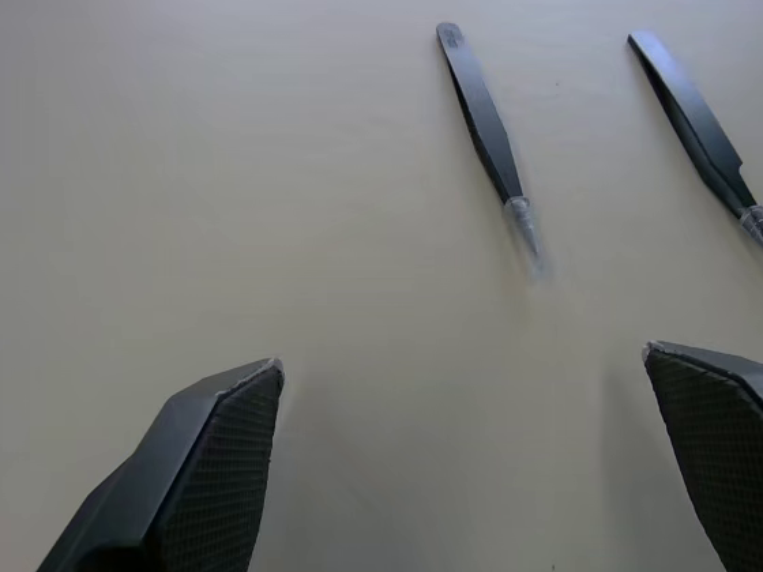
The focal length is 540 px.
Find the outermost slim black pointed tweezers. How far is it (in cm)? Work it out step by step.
Position in the image: (706, 143)
Opposite edges: (696, 170), (731, 148)
Size in the image = sqrt((731 - 696)^2 + (170 - 148)^2) = 41 px
True size: about 1.2 cm
Depth = focal length * true size / size in the image = 540 * 1.2 / 41 = 15.8 cm
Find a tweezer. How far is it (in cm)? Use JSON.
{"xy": [483, 119], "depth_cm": 14.8}
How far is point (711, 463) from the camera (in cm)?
7.9
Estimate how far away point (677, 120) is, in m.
0.156
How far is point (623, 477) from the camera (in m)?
0.101
